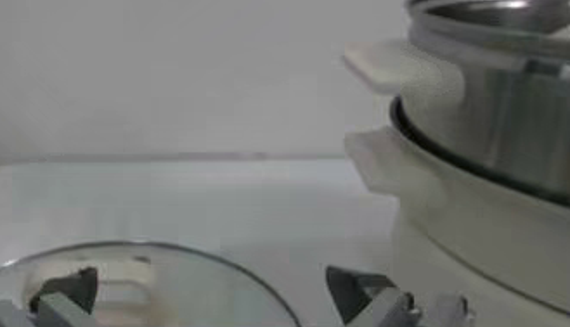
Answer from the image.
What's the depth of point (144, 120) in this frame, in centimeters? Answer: Around 66.5 centimeters
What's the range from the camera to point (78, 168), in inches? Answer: Around 25.4 inches
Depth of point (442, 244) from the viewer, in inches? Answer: Around 13.5 inches
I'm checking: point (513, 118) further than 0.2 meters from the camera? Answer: Yes
